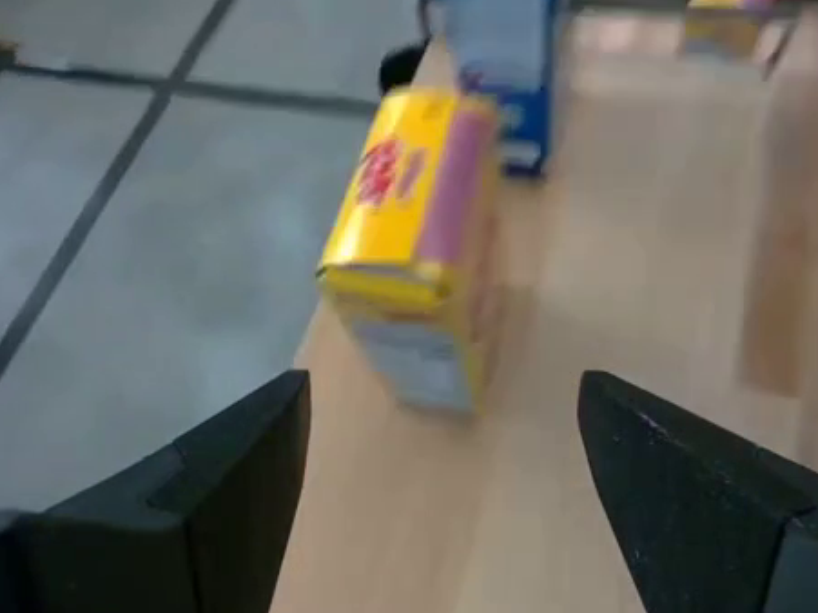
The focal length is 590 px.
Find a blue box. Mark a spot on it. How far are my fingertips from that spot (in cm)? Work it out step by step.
Where the fingertips would meet: at (453, 399), depth ≈ 11.0 cm
Blue box: at (506, 0), depth ≈ 22.2 cm
Ahead = object depth − fingertip depth = 22.2 − 11.0 = 11.2 cm
Right of the fingertips ≈ 3.1 cm
Down from the fingertips ≈ -13.1 cm
Straight-line distance = √(ahead² + right² + down²) = √(11.2² + 3.1² + (-13.1)²) = 17.5 cm
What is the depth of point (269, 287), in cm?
153.8
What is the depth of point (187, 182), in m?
1.765
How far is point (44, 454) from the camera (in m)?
1.452
